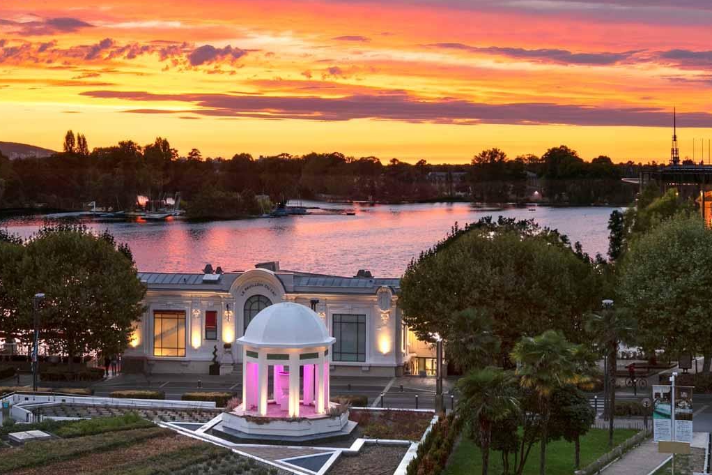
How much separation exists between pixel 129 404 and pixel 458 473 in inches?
678

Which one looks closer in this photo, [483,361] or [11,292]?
[483,361]

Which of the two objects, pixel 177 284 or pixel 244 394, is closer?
pixel 244 394

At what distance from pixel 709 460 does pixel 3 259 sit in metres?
37.2

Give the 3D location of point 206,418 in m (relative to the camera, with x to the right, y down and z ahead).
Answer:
(-6.54, 7.90, 50.88)

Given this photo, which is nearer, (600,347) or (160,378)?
(600,347)

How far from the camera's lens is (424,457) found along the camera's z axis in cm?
4053

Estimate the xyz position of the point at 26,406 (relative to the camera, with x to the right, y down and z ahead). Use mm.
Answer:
(-14690, 7501, 51798)

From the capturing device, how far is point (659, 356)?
66.1m

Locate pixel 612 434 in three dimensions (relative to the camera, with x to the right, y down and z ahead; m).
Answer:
(10.14, 7.76, 46.27)

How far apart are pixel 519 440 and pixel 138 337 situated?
2978 centimetres

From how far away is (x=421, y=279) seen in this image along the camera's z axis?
194ft

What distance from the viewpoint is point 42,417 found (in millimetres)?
50383

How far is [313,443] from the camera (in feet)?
151

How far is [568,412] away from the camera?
39.9 meters

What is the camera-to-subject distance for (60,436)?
44660mm

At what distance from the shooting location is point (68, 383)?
6025 cm

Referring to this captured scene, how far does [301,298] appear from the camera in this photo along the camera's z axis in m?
62.7

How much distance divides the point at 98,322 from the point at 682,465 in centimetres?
3074

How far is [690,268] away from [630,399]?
7386mm

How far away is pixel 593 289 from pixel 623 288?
149cm
